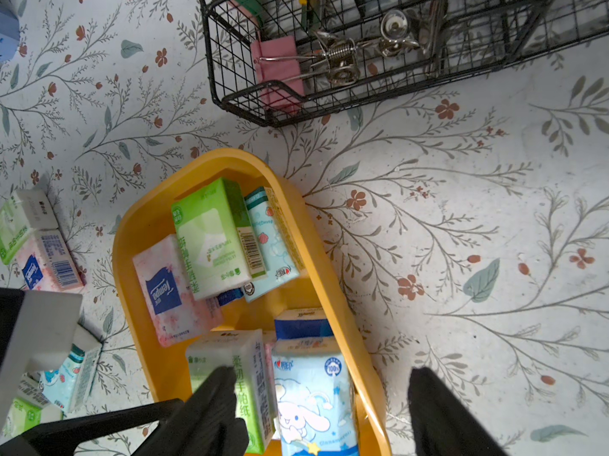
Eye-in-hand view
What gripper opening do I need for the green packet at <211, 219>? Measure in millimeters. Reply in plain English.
For the green packet at <211, 219>, the width is 57 millimeters.

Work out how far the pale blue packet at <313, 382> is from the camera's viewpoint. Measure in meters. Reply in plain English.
The pale blue packet at <313, 382> is at a depth of 0.187 meters.

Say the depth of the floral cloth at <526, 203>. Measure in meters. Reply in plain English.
The depth of the floral cloth at <526, 203> is 0.201 meters.

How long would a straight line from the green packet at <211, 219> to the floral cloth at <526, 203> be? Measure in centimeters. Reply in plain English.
Straight-line distance, the green packet at <211, 219> to the floral cloth at <526, 203>: 22.5 centimeters.

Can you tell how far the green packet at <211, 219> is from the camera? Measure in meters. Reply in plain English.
From where the picture was taken, the green packet at <211, 219> is about 0.210 meters away.

